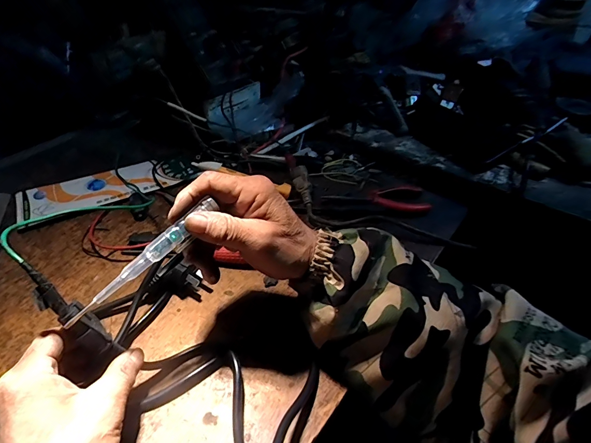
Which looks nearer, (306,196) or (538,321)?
(538,321)

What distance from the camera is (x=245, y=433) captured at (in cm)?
28.2

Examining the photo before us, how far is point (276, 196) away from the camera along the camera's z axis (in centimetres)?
28.2

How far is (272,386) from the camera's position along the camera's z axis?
31.1cm

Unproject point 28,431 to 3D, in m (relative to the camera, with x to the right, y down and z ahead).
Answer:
(-0.159, 0.126, 0.190)

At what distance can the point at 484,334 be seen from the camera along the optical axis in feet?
1.05

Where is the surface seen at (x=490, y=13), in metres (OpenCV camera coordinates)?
(0.338, -0.367, 0.650)

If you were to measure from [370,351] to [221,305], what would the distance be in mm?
157

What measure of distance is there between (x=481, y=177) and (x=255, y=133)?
0.34 m

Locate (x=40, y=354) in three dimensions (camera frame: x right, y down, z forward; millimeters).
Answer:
(-177, 92, 221)

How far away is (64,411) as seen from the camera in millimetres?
205

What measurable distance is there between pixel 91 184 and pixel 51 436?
15.07 inches

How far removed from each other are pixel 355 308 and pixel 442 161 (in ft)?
1.10

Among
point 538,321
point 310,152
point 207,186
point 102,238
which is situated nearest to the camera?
point 207,186

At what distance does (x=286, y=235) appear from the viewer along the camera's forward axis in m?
0.28

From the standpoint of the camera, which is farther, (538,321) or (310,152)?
(310,152)

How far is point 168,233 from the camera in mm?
262

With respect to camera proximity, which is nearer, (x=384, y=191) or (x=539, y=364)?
(x=539, y=364)

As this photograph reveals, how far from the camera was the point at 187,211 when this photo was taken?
0.27 m

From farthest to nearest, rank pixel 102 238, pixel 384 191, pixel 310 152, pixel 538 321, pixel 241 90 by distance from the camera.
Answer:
pixel 241 90, pixel 310 152, pixel 384 191, pixel 102 238, pixel 538 321

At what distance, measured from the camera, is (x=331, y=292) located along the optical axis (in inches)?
11.38

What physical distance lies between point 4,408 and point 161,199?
0.32 m

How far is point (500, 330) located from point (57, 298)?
358 mm
